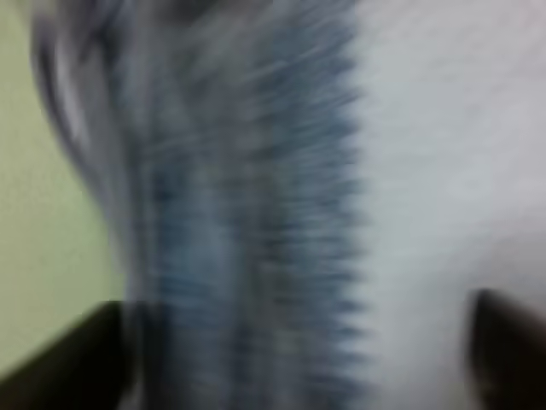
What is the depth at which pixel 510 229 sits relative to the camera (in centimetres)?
22.4

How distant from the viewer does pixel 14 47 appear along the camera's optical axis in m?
0.230

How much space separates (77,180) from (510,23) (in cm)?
19.9

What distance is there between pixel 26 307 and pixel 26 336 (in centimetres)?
1.2

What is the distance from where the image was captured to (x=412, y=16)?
0.227 metres

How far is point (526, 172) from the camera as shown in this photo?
0.224 meters

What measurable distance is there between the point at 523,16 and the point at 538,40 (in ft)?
0.040

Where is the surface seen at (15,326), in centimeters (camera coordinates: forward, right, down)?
(22.4, -10.9, 5.3)

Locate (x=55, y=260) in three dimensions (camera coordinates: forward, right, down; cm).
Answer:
(22.5, -9.3, 2.4)

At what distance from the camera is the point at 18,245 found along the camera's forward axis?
22.6cm

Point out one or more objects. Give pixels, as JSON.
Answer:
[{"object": "towel", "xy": [255, 213]}]

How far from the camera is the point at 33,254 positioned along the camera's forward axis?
22.6 centimetres

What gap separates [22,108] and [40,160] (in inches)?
0.94

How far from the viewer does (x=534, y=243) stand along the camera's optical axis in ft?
0.731

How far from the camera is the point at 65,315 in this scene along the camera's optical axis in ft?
0.733
